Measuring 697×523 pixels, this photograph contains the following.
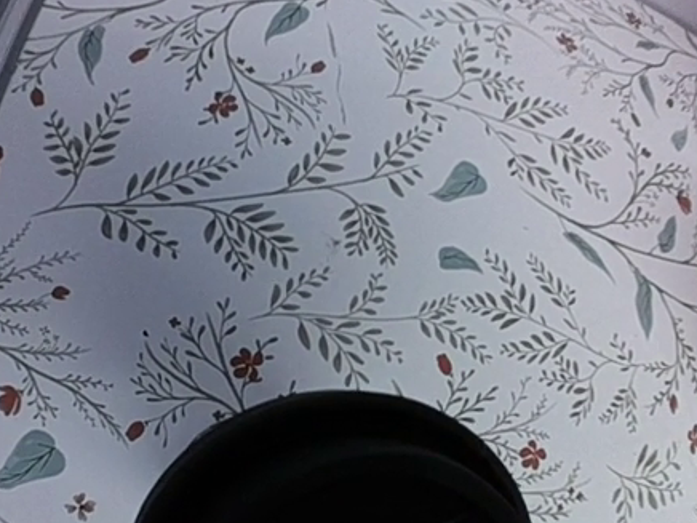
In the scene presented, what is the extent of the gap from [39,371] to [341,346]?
0.122m

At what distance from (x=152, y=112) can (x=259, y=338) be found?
0.356 feet

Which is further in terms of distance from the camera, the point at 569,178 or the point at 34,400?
the point at 569,178

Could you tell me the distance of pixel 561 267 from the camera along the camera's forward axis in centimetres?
26.4

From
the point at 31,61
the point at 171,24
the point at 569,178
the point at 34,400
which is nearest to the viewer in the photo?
the point at 34,400

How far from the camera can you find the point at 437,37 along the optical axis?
278mm

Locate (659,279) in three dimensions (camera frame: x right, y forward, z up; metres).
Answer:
(0.183, 0.286, -0.008)

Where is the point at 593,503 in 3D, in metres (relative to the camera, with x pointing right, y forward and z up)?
(0.126, 0.239, -0.120)

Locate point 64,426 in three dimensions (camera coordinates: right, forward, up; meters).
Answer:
(-0.108, 0.181, -0.061)

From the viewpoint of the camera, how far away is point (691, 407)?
0.897 ft

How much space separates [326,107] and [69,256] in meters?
0.131

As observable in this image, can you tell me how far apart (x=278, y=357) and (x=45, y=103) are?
15.2cm

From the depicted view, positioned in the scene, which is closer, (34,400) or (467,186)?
(34,400)

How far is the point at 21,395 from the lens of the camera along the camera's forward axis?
179 mm

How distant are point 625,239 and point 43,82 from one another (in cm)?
31.0

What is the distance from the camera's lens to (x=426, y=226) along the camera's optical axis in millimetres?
246

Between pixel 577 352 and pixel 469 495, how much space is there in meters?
0.184

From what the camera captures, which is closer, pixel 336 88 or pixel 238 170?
pixel 238 170

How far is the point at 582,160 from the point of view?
0.288 metres

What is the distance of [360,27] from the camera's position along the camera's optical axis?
0.869 ft

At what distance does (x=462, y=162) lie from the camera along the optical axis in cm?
26.1

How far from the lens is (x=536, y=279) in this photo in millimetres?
258

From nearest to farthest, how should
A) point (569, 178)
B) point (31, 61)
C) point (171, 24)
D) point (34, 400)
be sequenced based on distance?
point (34, 400) < point (31, 61) < point (171, 24) < point (569, 178)
